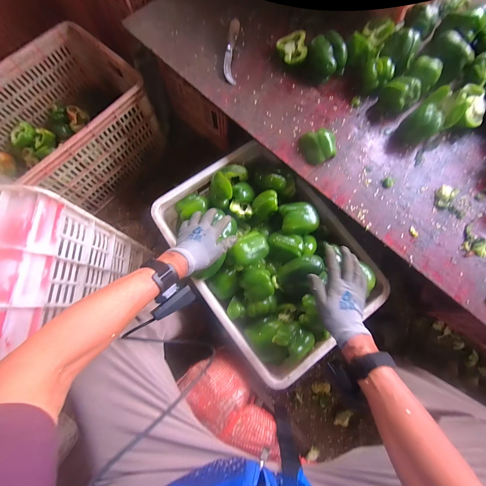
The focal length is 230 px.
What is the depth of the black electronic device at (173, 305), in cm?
36.4
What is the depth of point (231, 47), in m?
0.615
